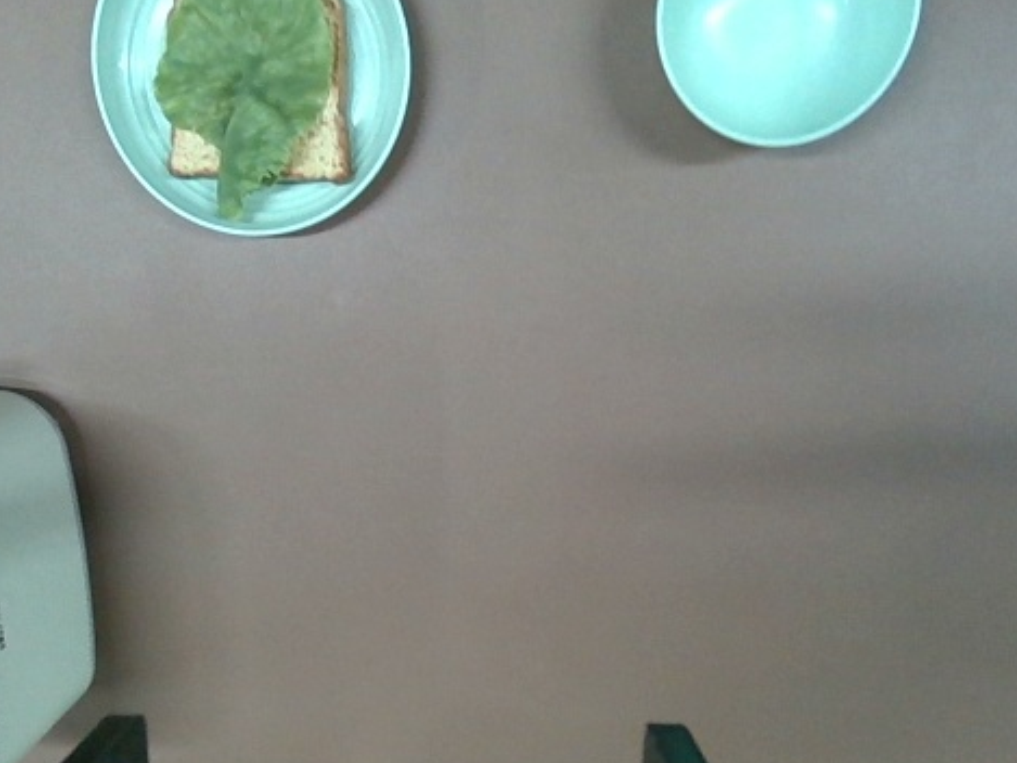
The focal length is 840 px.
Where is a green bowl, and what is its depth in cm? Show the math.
Location: (786, 20)
Endpoints: (658, 34), (913, 34)
Size in pixels = 913 − 658 = 255 px
Physical size ≈ 13.3 cm
Distance = focal length × physical size / size in pixels = 840 × 13.3 / 255 = 43.8 cm
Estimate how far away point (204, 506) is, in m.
0.612
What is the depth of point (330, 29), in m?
0.492
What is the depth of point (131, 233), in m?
0.566
